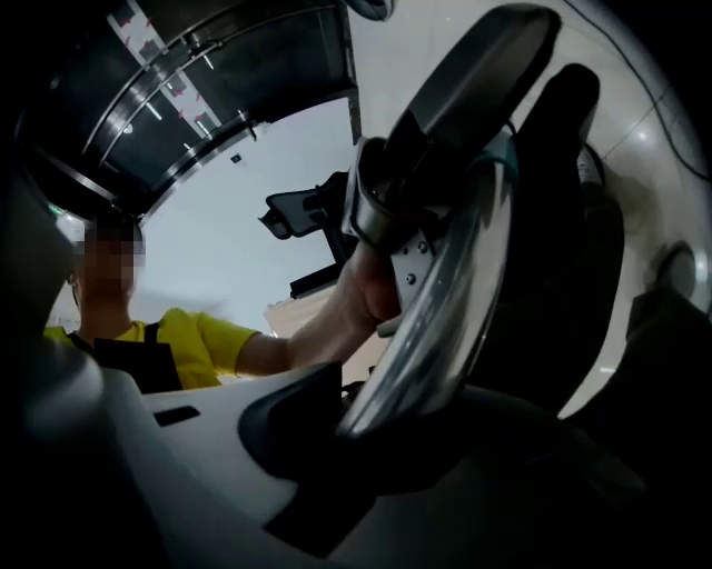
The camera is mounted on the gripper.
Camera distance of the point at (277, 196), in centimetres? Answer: 97.6 centimetres
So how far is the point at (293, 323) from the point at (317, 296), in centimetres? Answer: 39.2 centimetres
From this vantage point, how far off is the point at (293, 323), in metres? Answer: 1.516 metres
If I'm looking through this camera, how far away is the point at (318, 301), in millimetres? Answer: 1444 millimetres
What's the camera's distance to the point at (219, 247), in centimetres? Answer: 172.5 centimetres
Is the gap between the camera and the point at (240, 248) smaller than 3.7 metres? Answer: yes
